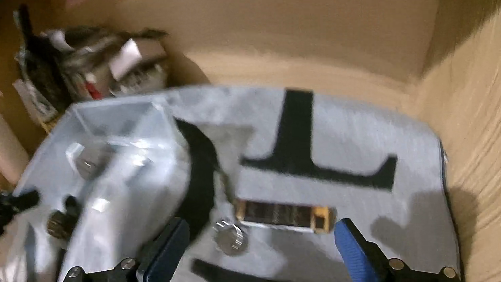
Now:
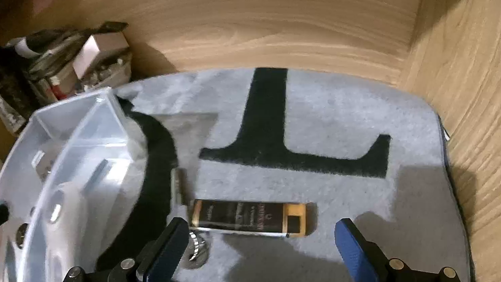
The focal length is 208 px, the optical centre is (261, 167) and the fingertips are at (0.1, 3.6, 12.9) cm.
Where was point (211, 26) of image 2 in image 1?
[247, 44]
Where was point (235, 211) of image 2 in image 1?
[273, 209]
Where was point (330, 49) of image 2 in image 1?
[349, 75]
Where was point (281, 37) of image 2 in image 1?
[307, 61]
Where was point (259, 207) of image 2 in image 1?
[292, 208]
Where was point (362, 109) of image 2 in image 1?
[375, 131]
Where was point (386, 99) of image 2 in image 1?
[395, 124]
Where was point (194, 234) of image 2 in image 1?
[237, 227]
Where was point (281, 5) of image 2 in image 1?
[310, 32]
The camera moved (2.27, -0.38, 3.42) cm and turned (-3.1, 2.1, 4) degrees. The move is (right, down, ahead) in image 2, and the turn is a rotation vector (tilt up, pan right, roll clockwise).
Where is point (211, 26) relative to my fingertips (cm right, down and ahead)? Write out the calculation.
In image 1: (247, 44)
Lens distortion: too large to triangulate
Depth ≈ 23.3 cm
Right of the camera ≈ -6.8 cm
Down from the camera ≈ -19.4 cm
From the fingertips = (right, down, depth) - fingertips = (-6.8, -19.4, 23.3) - (0.1, 3.6, 12.9) = (-6.9, -23.0, 10.4) cm
Is that point where the fingertips would close? no
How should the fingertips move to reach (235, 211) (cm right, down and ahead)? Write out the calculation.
In image 1: (273, 209)
Lens distortion: small
With the camera's turn undone = (273, 209) rotated by (3.1, -2.1, -4) degrees = (268, 197)
Shift in x = 268 - 235 = 33 px
Pixels from centre = 268 - 261 = 7 px
Depth = (focal length × move right - pixels from centre × move ahead) / shift = (208 × 2.27 - 7 × 3.42) / 33 = (472.16 - 23.94) / 33 = 448.22 / 33 = 13.6 cm
Right of the camera = (x - centre x) × depth / focal length = (235 - 261) × 13.6 / 208 = -1.7 cm
Down from the camera = (y - centre y) × depth / focal length = (211 - 167) × 13.6 / 208 = 2.9 cm
From the fingertips = (right, down, depth) - fingertips = (-1.7, 2.9, 13.6) - (0.1, 3.6, 12.9) = (-1.8, -0.7, 0.7) cm
Is that point where the fingertips would close? maybe
